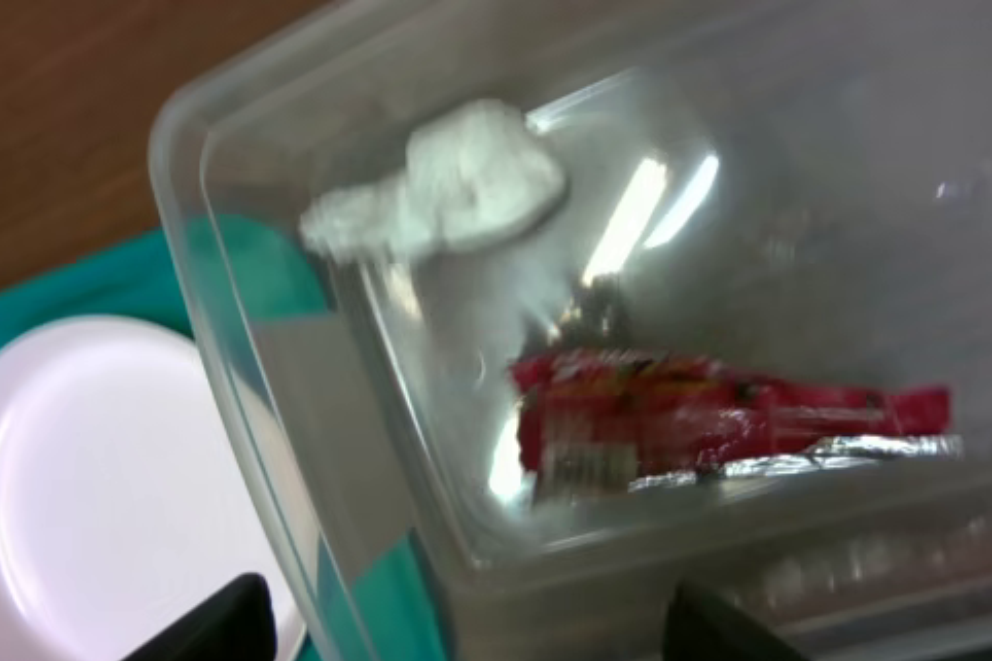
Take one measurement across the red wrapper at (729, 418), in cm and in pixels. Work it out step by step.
True size ≈ 13.7 cm
Endpoints: (521, 418), (949, 418)
Apparent size = 949 − 521 = 428 px
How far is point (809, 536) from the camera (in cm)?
24.7
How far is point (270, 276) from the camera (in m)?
0.204
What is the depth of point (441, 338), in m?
0.264
